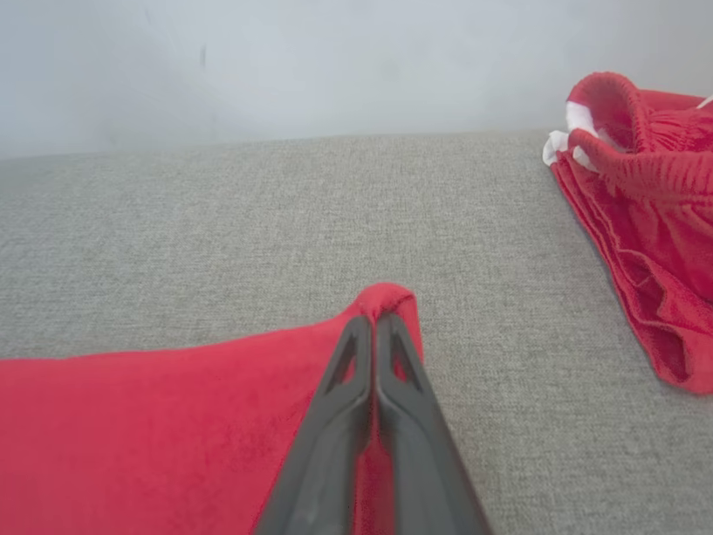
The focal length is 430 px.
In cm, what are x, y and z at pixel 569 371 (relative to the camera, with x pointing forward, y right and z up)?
(14.1, 7.3, -3.6)

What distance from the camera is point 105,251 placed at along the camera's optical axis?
0.652ft

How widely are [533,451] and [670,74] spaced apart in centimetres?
40.7

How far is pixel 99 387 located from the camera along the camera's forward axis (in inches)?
5.82

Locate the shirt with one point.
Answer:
[49, 459]

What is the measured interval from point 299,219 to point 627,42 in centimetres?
34.2

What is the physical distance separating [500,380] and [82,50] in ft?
1.426

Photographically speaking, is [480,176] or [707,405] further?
[480,176]

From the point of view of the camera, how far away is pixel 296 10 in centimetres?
35.2

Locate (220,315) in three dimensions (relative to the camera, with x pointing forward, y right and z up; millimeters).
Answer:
(167, -52, -19)

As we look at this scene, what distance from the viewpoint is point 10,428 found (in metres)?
0.143

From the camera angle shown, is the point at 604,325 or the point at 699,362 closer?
the point at 699,362

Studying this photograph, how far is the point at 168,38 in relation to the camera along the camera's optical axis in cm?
37.3

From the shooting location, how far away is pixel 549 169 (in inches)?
9.03

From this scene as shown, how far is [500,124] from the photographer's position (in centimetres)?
41.3

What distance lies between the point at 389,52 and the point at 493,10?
90mm

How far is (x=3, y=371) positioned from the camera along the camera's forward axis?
6.18 inches
